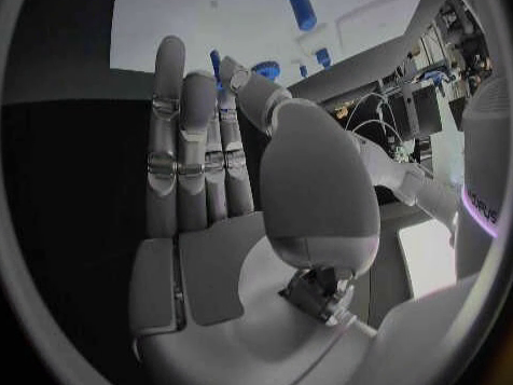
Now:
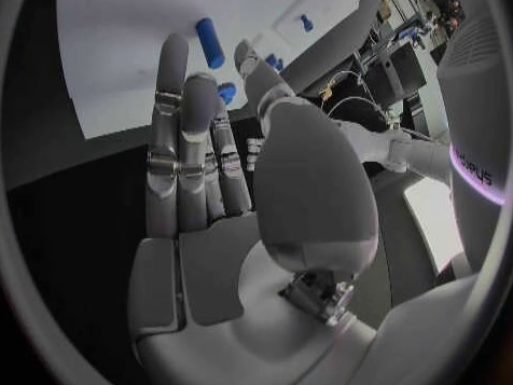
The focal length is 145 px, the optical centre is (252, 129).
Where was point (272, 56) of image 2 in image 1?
[324, 50]
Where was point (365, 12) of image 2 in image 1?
[406, 41]
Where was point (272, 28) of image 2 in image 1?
[336, 22]
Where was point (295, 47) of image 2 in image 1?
[344, 51]
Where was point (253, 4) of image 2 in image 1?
out of view
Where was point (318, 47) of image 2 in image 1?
[358, 60]
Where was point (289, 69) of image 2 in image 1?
[327, 71]
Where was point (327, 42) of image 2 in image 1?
[367, 57]
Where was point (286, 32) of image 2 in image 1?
[344, 32]
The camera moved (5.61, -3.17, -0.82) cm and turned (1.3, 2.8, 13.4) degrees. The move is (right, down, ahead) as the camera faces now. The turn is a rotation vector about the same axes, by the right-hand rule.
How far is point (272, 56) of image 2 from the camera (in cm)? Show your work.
Same point in image 1: (324, 50)
Lens distortion: too large to triangulate
Estimated depth ≈ 23.9 cm
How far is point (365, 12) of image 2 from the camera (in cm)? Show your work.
Same point in image 1: (406, 41)
Lens distortion: too large to triangulate
Estimated depth ≈ 26.0 cm
